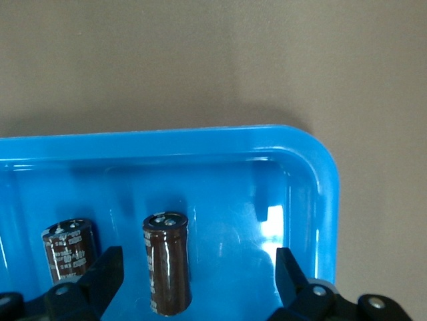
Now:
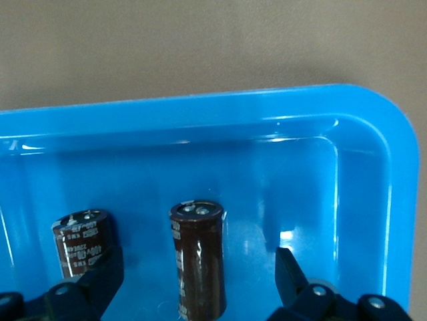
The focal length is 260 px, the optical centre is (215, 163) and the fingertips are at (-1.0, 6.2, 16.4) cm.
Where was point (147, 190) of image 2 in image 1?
[125, 203]
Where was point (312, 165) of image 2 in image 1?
[265, 184]
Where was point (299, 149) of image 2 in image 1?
[255, 170]
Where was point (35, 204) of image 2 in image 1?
[26, 213]
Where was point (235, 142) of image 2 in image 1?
[201, 164]
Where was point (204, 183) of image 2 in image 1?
[174, 197]
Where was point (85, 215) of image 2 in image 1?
[71, 224]
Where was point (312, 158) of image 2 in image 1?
[265, 178]
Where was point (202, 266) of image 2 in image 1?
[169, 268]
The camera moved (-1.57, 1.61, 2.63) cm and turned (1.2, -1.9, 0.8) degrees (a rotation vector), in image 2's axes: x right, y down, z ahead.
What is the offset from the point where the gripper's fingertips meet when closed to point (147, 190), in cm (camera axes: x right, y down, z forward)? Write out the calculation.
Match in image 1: (125, 203)
Lens distortion: small
Corrected for the turn = (125, 203) rotated by (-1.2, 1.9, -0.8) degrees = (135, 209)
Shift in y = 209 - 190 = 19 px
Pixels from centre = 209 - 163 = 46 px
Depth = (focal length · move down - pixels from centre · move ahead) / shift = (260 · 1.61 - 46 · 2.63) / 19 = (418.6 - 120.98) / 19 = 297.62 / 19 = 15.7 cm
Right of the camera = (x - centre x) · depth / focal length = (147 - 215) · 15.7 / 260 = -4.1 cm
Down from the camera = (y - centre y) · depth / focal length = (190 - 163) · 15.7 / 260 = 1.6 cm
From the fingertips = (right, down, depth) - fingertips = (-4.1, 1.6, 15.7) - (-1.0, 6.2, 16.4) = (-3.1, -4.6, -0.7) cm
Between the fingers? no
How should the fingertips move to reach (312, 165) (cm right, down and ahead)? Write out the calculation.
Match in image 1: (265, 184)
Lens distortion: small
Corrected for the turn = (265, 184) rotated by (-1.2, 1.9, -0.8) degrees = (274, 189)
Shift in x = 274 - 312 = -38 px
Pixels from centre = 274 - 215 = 59 px
Depth = (focal length · move right - pixels from centre · move ahead) / shift = (260 · (-1.57) - 59 · 2.63) / (-38) = (-408.2 - 155.17) / (-38) = -563.37 / (-38) = 14.8 cm
Right of the camera = (x - centre x) · depth / focal length = (312 - 215) · 14.8 / 260 = 5.5 cm
Down from the camera = (y - centre y) · depth / focal length = (165 - 163) · 14.8 / 260 = 0.1 cm
From the fingertips = (right, down, depth) - fingertips = (5.5, 0.1, 14.8) - (-1.0, 6.2, 16.4) = (6.5, -6.1, -1.6) cm
Between the fingers? no
